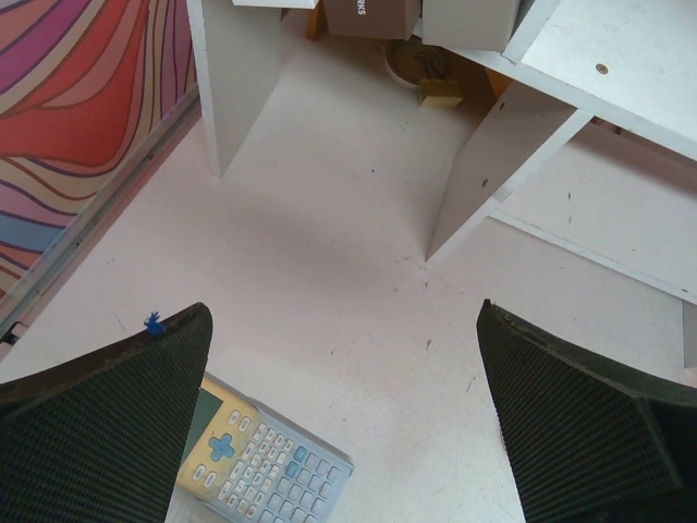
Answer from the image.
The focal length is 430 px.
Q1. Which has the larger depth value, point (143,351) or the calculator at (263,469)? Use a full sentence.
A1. Between point (143,351) and the calculator at (263,469), the one lying at greater depth is the calculator at (263,469).

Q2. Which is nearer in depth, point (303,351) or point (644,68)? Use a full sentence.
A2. Comparing point (303,351) with point (644,68), the nearer to the camera is point (644,68).

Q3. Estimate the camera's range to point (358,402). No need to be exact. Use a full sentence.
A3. Point (358,402) sits 391 millimetres from the camera.

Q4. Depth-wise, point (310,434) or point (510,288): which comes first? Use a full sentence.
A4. The nearer to the camera, of point (310,434) and point (510,288), is point (310,434).

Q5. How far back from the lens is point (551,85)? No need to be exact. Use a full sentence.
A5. The z-distance from the camera to point (551,85) is 241 millimetres.

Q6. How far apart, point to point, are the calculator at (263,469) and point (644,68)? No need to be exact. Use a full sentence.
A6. The distance separating the calculator at (263,469) and point (644,68) is roughly 385 millimetres.

